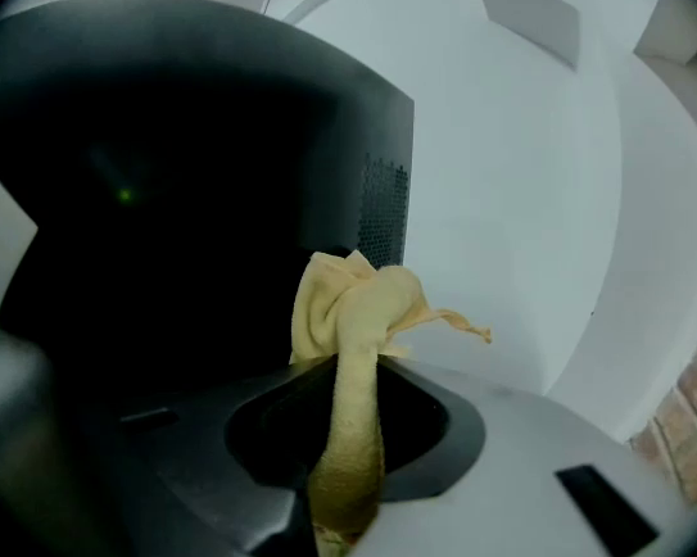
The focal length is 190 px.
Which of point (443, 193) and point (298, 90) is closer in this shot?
point (298, 90)

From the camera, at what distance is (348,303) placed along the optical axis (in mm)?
115

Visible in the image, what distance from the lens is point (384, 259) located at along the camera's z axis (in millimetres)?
167

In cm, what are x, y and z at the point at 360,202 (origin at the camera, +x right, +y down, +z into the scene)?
(0.8, -5.3, 12.9)

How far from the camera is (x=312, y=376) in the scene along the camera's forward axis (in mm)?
81

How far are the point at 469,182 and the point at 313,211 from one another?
1.258 feet

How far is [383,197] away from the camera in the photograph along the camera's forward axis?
0.144 meters

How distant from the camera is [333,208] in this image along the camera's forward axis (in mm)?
115

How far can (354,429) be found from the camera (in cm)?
9.0

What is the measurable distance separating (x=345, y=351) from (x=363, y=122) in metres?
0.147

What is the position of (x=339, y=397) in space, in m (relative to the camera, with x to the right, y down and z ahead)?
(-0.005, 0.062, 0.094)

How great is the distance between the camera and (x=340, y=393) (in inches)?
3.70

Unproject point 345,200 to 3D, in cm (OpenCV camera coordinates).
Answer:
(-0.2, -5.0, 12.0)

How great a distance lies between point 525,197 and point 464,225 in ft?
0.448

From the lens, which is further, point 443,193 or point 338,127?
point 443,193

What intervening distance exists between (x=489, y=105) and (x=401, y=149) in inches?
14.01

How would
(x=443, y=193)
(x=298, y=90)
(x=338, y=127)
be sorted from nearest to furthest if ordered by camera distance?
1. (x=298, y=90)
2. (x=338, y=127)
3. (x=443, y=193)

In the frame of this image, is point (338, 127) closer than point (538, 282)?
Yes

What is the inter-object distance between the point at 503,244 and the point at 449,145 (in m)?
0.241

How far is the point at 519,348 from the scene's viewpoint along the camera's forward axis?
323 millimetres

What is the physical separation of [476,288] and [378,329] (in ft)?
1.216

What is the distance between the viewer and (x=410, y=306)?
0.396ft

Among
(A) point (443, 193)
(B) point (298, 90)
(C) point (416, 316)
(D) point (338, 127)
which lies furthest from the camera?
(A) point (443, 193)
